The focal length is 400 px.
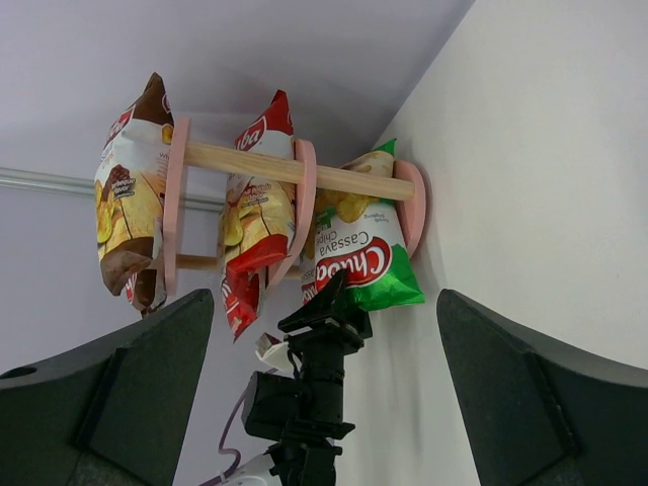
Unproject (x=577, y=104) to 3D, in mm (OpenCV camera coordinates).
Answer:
(229, -131, 360)

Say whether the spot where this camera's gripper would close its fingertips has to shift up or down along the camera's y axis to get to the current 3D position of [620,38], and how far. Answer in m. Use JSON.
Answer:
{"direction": "up", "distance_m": 0.194}

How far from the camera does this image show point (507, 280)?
1.377ft

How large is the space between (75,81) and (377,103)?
50.3cm

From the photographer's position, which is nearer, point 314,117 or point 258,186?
point 258,186

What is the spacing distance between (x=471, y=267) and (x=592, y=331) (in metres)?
0.166

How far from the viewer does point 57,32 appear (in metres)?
0.555

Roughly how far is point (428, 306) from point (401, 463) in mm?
238

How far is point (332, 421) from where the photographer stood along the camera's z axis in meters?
0.461

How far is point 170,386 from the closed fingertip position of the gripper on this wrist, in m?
0.060

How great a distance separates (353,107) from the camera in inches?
28.18

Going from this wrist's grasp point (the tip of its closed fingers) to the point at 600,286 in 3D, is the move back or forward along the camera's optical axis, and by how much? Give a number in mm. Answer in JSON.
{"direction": "forward", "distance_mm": 173}

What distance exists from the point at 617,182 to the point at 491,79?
0.731 ft

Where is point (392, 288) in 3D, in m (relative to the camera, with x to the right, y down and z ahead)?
(0.088, 0.056, 0.543)

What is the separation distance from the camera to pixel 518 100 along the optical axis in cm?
43.1

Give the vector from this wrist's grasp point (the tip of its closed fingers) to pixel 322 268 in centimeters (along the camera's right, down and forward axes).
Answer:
(-0.7, 1.5, 48.4)

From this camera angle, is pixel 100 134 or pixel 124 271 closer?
pixel 124 271

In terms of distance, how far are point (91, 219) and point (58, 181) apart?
0.351 feet

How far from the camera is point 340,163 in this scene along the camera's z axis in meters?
0.869

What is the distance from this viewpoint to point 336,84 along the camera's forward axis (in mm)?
667

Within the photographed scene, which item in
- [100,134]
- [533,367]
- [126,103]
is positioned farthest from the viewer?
[100,134]

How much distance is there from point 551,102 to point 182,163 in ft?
1.321

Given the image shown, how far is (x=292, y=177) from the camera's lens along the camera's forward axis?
1.707ft

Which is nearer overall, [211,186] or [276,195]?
[276,195]

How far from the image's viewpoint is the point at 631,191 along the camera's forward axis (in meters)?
0.307

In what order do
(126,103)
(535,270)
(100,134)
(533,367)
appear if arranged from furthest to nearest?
(100,134) → (126,103) → (535,270) → (533,367)

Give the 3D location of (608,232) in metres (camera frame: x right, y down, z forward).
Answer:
(0.229, -0.012, 0.321)
